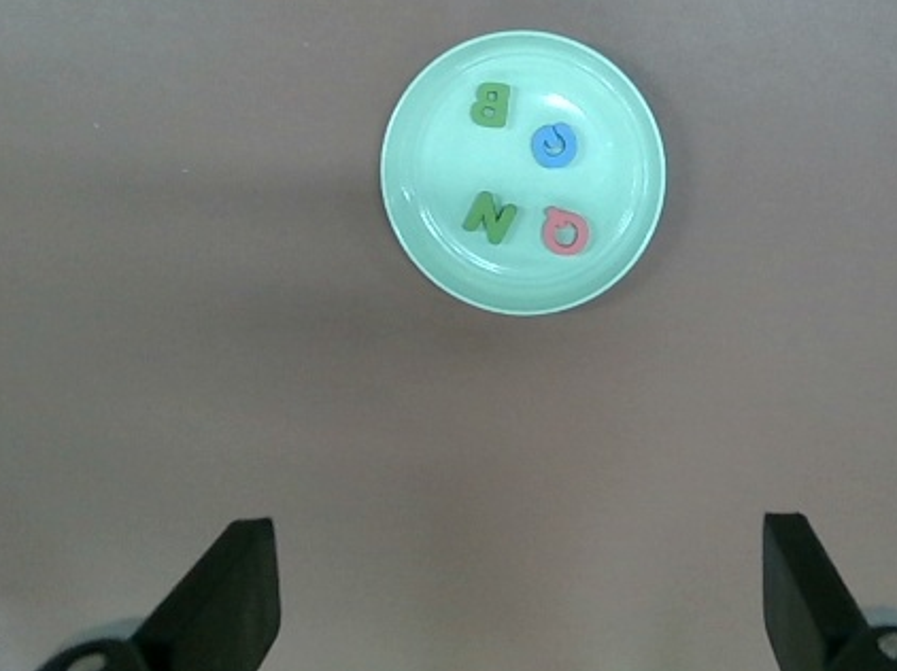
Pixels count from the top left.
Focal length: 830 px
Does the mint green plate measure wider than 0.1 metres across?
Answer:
Yes
